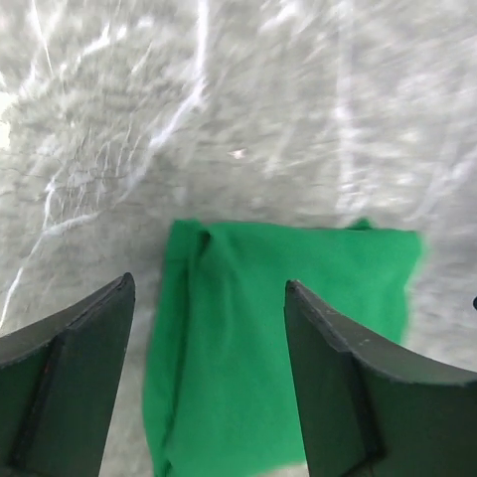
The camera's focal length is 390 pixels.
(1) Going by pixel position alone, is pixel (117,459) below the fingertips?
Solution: yes
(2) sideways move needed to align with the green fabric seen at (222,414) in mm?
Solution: right by 5
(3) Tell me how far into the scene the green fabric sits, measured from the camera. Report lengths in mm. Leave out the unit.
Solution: 231
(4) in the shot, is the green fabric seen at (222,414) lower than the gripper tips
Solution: yes
